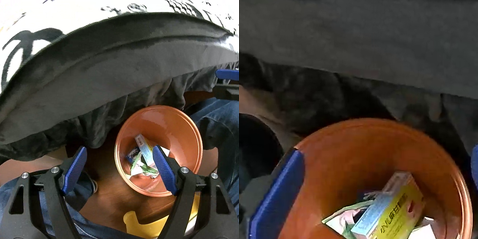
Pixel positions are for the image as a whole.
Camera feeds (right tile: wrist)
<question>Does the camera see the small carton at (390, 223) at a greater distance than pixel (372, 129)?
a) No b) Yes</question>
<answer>b)</answer>
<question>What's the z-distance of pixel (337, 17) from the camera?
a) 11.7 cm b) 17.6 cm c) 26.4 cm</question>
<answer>b)</answer>
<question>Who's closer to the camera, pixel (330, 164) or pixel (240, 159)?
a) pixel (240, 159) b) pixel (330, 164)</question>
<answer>b)</answer>
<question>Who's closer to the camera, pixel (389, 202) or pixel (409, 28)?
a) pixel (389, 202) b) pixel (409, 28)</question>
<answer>b)</answer>
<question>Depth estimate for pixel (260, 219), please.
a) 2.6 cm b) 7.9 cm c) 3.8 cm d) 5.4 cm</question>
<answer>b)</answer>
